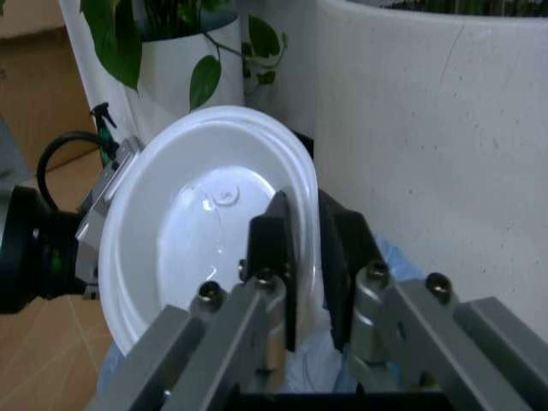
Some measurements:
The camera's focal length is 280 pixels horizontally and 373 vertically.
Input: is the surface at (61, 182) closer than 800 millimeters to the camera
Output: No
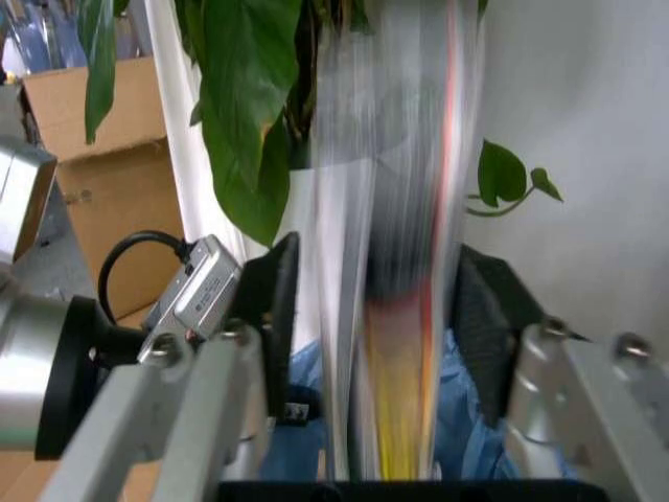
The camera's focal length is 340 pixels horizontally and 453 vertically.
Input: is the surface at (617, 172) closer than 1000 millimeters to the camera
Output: Yes
